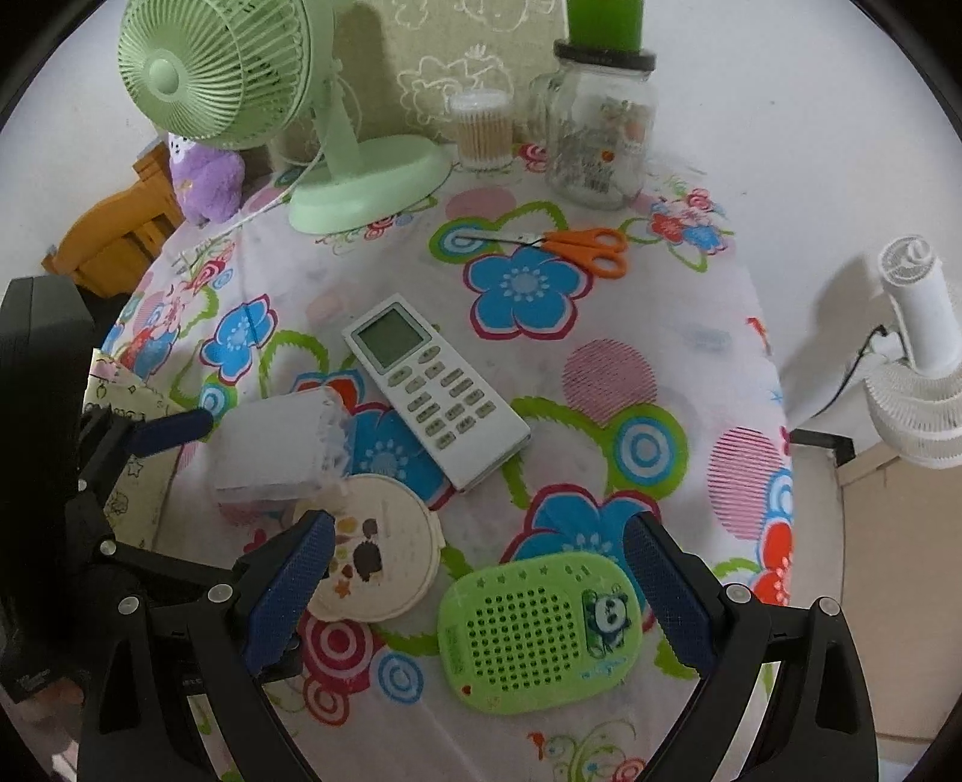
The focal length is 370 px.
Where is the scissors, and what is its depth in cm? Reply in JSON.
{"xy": [596, 251], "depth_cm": 23.6}
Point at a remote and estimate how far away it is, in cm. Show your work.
Position in the image: (469, 430)
Opposite edges: (400, 414), (467, 363)
Size in pixels = √((467 - 400)² + (414 - 363)²) = 84 px
Real size ≈ 4.2 cm
Depth = focal length × real size / size in pixels = 370 × 4.2 / 84 = 18.5 cm
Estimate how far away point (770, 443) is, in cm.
16.7
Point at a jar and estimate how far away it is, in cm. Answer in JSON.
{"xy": [593, 109], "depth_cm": 17.9}
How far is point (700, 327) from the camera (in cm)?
20.3
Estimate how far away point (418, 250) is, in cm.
25.7
